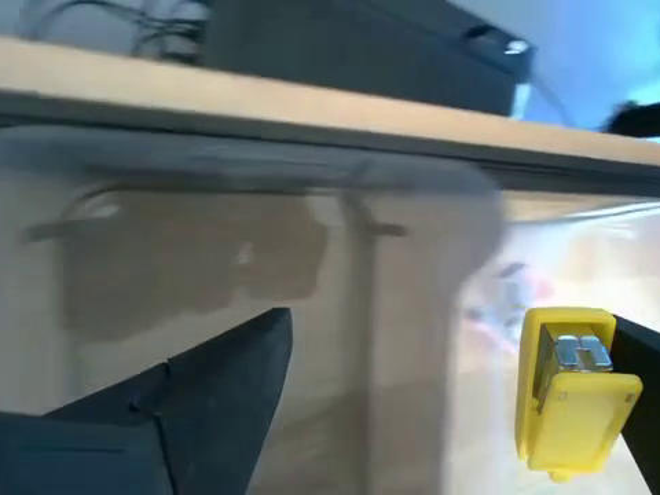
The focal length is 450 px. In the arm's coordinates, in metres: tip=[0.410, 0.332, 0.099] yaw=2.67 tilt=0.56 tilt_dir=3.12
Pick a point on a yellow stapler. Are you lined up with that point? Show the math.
Yellow stapler: at (575, 389)
Where the gripper would land: (311, 274)
Error right in the picture ≈ 0.009 m
Error up in the picture ≈ -0.005 m
Picture right, in the arm's axes = (cos(yaw), sin(yaw)) = (cos(2.67), sin(2.67)) = (-0.891, 0.454)
Picture up, in the arm's axes = (-sin(yaw), cos(yaw)) = (-0.454, -0.891)
Move = error right × picture right + error up × picture up = 0.009 × (-0.891, 0.454) + (-0.005) × (-0.454, -0.891) = (-0.006, 0.009) m
New position = tip + move = (0.410, 0.332) + (-0.006, 0.009) = (0.404, 0.341) m
Length of the move = √((-0.006)² + 0.009²) = 0.011 m
Lined up (within 0.02 m)? 0.011 < 0.02, so yes
